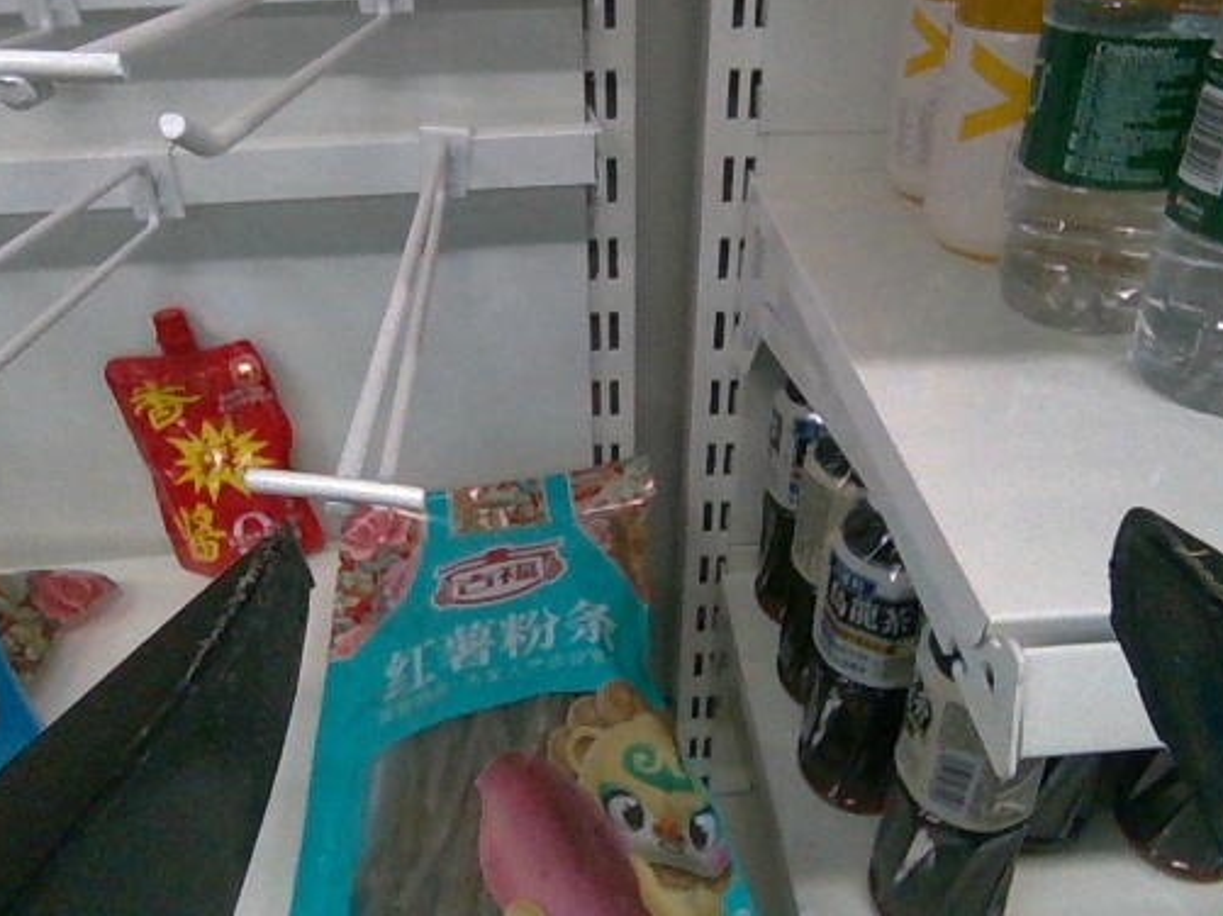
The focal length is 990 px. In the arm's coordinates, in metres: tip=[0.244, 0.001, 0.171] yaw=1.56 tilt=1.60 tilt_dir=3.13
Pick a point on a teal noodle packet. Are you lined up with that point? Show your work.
Teal noodle packet: at (510, 719)
Going straight down, the gripper lands: below the image
Offset right in the image ≈ -0.062 m
Offset up in the image ≈ 0.244 m
Image right, in the arm's axes = (cos(yaw), sin(yaw)) = (cos(1.56), sin(1.56)) = (0.011, 1.000)
Image up, in the arm's axes = (-sin(yaw), cos(yaw)) = (-1.000, 0.011)
Move = offset right * image right + offset up * image up = -0.062 * (0.011, 1.000) + 0.244 * (-1.000, 0.011) = (-0.245, -0.059) m
Goal = tip + move = (0.244, 0.001) + (-0.245, -0.059) = (-0.001, -0.058) m
Length of the move = sqrt((-0.245)^2 + (-0.059)^2) = 0.252 m
Lined up (within 0.02 m)? 0.252 >= 0.02, so no
